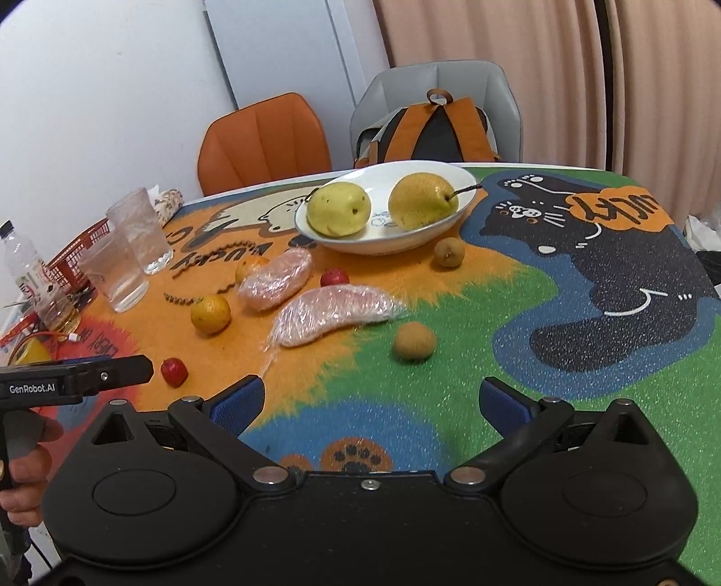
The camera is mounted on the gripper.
the white bowl camera depth (inches) ... 12
the small round brown fruit at (414,342) camera range (inches) ... 9
the small round brown fruit at (414,342) breadth (inches) ... 1
